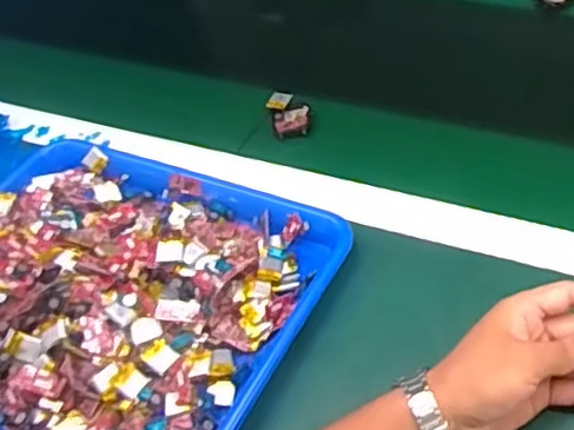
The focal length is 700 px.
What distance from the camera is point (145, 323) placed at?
1.788 ft

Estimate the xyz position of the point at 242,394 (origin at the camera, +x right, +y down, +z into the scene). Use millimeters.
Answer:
(-24, 120, 501)

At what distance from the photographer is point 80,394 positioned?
53.8cm

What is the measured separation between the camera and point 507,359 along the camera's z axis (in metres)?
0.396

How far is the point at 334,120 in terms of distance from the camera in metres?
0.678

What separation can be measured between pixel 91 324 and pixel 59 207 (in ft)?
0.510

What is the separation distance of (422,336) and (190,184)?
24.0cm

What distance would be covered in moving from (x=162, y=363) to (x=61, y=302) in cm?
8.8

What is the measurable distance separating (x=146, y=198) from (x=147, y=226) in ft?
0.174

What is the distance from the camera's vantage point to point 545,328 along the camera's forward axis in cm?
43.1

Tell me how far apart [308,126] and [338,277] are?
0.184 m

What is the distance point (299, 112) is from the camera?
0.688m

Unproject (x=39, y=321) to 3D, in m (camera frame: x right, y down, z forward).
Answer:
(-0.166, 0.074, 0.562)

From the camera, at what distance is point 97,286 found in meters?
0.553

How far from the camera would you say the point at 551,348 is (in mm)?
404

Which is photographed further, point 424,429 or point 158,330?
point 158,330

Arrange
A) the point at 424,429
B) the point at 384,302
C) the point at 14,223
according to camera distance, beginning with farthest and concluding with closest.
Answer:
the point at 14,223, the point at 384,302, the point at 424,429

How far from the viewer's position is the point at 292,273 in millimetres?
565

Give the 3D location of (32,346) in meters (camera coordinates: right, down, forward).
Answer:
(-0.167, 0.090, 0.554)

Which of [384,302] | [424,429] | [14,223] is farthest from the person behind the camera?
[14,223]

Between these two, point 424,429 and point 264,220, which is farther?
point 264,220

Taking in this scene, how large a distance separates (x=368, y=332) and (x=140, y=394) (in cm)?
15.9
